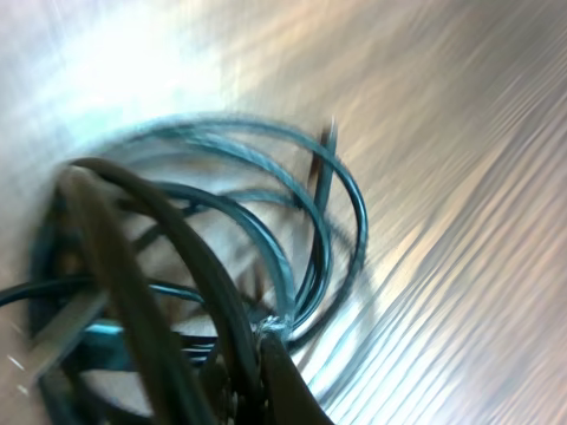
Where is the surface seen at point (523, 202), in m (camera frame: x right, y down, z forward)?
(0.141, -0.006, 0.235)

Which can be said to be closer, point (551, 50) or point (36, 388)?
point (36, 388)

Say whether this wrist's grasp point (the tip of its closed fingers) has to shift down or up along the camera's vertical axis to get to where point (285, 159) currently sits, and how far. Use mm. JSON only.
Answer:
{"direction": "up", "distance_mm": 59}

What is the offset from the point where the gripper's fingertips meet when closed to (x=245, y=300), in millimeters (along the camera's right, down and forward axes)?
(-10, 6, 79)

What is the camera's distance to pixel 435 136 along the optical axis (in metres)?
0.211

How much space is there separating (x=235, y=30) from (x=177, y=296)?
4.78 inches

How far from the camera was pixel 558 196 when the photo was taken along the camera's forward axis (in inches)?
9.63

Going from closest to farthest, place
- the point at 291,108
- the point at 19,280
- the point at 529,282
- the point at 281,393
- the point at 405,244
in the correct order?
the point at 281,393 → the point at 19,280 → the point at 291,108 → the point at 405,244 → the point at 529,282

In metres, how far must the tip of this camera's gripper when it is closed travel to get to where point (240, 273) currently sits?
0.080

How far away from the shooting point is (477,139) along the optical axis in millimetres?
222

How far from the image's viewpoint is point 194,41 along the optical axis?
165 mm

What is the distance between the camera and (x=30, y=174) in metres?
0.143

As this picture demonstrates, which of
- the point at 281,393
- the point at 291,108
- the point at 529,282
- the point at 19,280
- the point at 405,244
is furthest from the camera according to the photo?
the point at 529,282

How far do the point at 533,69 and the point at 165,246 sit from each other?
232mm

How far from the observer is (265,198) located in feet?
0.582

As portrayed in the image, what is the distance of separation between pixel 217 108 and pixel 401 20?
0.109 meters

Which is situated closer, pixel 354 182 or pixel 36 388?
pixel 36 388

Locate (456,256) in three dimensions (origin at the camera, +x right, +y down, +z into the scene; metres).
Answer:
(0.095, 0.024, 0.218)

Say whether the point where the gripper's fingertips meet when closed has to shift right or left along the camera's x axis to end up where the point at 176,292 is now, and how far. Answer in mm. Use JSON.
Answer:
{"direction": "left", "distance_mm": 38}

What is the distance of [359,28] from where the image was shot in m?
0.194

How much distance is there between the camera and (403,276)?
8.11 inches

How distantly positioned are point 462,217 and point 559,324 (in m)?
0.101

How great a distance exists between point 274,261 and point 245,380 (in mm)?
105

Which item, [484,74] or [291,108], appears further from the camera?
[484,74]

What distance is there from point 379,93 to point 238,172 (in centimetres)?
8.5

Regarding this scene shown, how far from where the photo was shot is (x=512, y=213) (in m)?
0.232

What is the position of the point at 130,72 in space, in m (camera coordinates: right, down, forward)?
(-0.064, -0.059, 0.156)
